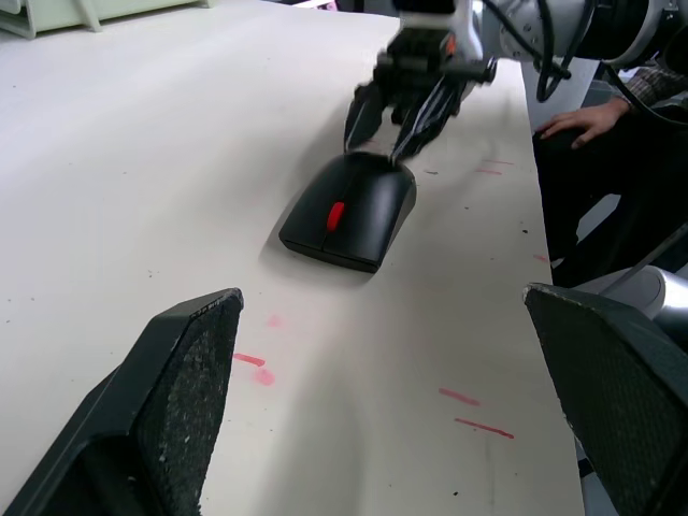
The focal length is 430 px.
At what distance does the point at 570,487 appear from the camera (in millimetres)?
143

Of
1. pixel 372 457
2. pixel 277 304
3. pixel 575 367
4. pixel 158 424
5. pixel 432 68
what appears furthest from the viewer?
pixel 432 68

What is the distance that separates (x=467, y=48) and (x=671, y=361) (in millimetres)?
263

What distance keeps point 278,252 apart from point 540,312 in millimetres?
160

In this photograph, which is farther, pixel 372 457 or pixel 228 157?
pixel 228 157

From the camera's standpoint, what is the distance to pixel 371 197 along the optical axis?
236 mm

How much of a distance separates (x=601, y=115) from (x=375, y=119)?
2.632ft

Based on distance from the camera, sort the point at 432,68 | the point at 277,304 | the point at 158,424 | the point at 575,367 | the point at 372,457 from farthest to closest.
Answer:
1. the point at 432,68
2. the point at 277,304
3. the point at 372,457
4. the point at 575,367
5. the point at 158,424

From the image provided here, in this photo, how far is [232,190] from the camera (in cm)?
27.7

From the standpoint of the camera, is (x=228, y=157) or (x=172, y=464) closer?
(x=172, y=464)

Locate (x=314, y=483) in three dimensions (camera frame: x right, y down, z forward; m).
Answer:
(-0.010, 0.075, 0.140)

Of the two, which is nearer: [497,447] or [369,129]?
[497,447]

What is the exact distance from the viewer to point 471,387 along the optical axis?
17.2 cm

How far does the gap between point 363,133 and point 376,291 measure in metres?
0.119

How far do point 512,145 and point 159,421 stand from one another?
358mm

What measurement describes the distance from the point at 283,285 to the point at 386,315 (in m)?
0.054

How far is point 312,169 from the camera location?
0.993ft

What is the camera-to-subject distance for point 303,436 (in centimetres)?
15.2

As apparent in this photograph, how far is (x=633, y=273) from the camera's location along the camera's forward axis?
418mm

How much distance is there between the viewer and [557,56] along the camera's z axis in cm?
32.0

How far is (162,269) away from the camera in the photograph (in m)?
0.216

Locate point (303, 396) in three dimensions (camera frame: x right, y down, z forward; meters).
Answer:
(-0.016, 0.053, 0.165)

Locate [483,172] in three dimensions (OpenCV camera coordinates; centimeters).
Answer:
(10.2, -6.4, 31.4)
